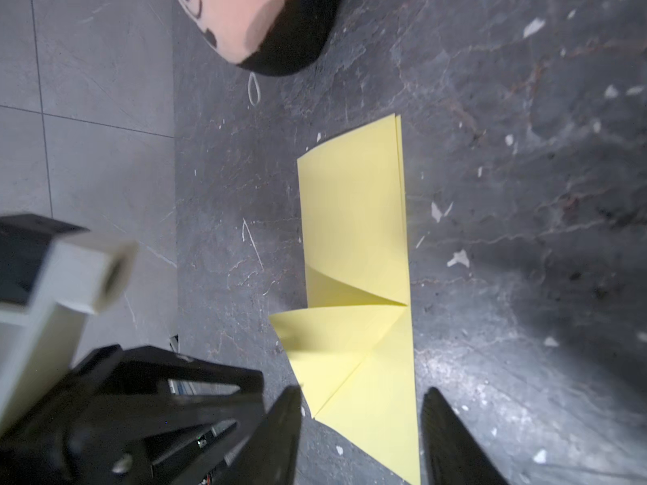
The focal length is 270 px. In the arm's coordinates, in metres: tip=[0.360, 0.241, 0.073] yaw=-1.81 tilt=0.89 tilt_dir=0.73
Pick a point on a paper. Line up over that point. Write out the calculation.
Paper: at (347, 339)
Spot straight below the gripper: (445, 348)
Error right in the picture ≈ -0.067 m
Error up in the picture ≈ -0.010 m (as if seen from straight overhead; perspective puts the point's pixel above the landing spot)
Picture right, in the arm's axes = (cos(yaw), sin(yaw)) = (cos(-1.81), sin(-1.81)) = (-0.237, -0.972)
Picture up, in the arm's axes = (-sin(yaw), cos(yaw)) = (0.972, -0.237)
Move = error right × picture right + error up × picture up = -0.067 × (-0.237, -0.972) + (-0.010) × (0.972, -0.237) = (0.006, 0.067) m
Goal = tip + move = (0.360, 0.241) + (0.006, 0.067) = (0.366, 0.308) m
Distance to move = √(0.006² + 0.067²) = 0.067 m
Lined up to begin with (within 0.02 m)? 0.067 ≥ 0.02, so no
